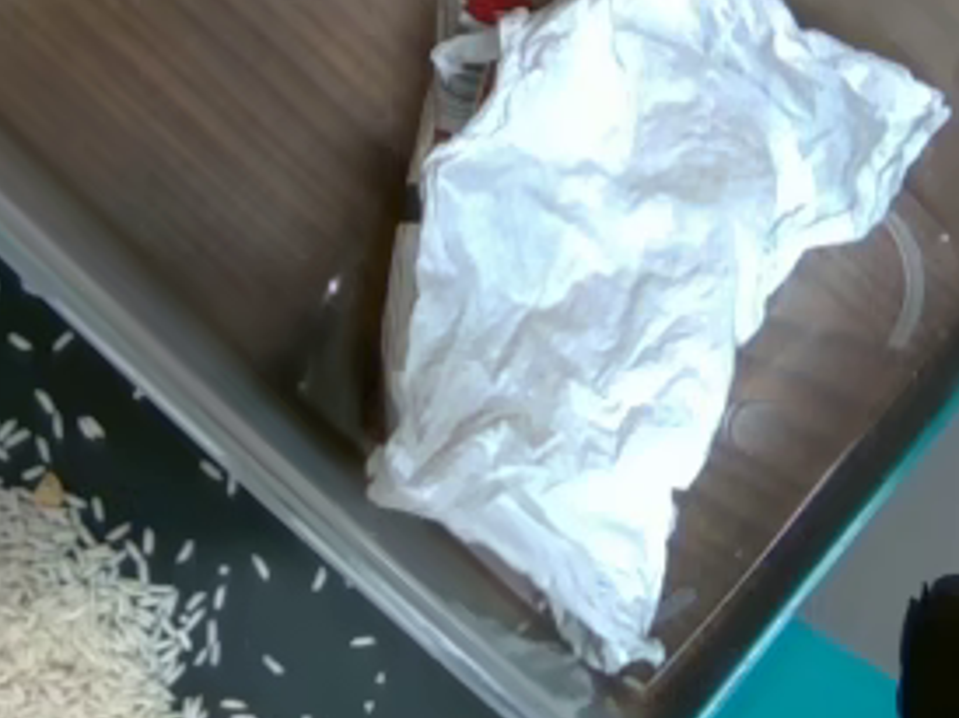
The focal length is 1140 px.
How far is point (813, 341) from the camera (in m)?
0.321
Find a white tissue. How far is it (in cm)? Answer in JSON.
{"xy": [694, 141], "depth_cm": 27.6}
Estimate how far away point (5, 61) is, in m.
0.294
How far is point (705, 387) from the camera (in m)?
0.250
